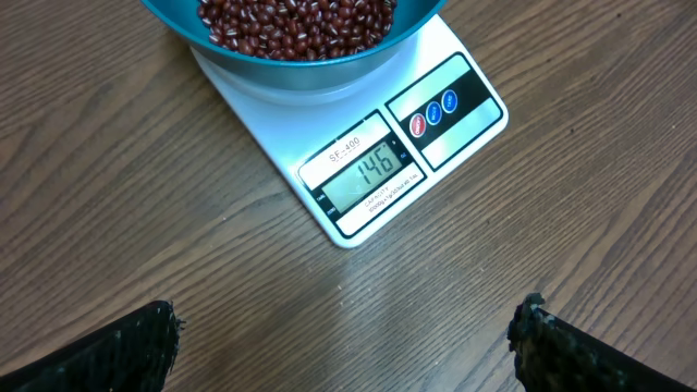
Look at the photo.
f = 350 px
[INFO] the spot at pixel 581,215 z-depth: 25.6cm
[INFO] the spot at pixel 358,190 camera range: 22.4cm
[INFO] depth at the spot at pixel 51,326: 20.9cm
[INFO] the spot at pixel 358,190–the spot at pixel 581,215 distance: 16.7cm
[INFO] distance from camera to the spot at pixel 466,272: 24.1cm
